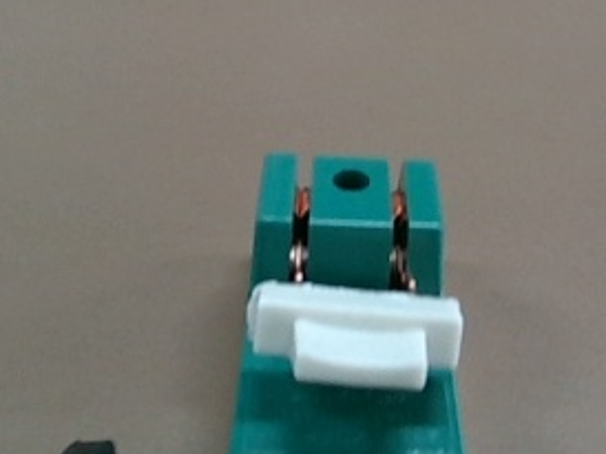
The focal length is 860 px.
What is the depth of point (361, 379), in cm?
13.8
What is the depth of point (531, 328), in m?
0.227
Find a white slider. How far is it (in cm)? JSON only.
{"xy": [350, 337], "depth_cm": 14.6}
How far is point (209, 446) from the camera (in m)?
0.184
